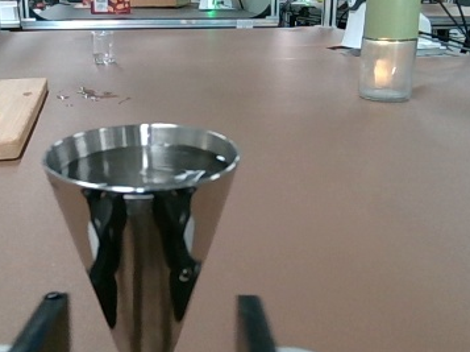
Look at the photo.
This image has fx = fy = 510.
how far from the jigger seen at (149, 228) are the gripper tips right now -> About 7.3 centimetres from the jigger seen at (149, 228).
